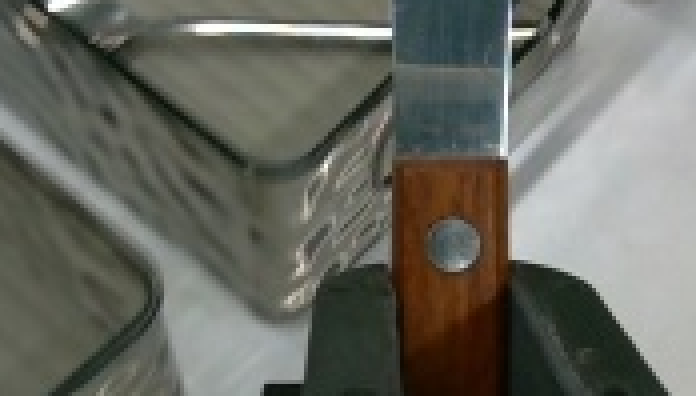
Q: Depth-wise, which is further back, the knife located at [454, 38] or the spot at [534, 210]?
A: the spot at [534, 210]
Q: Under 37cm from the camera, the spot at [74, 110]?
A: yes
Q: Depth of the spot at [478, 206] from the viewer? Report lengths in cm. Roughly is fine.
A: 9cm
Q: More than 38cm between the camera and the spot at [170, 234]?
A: no
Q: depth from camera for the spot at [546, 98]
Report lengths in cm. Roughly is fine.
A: 29cm
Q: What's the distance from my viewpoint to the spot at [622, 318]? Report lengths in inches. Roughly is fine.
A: 10in
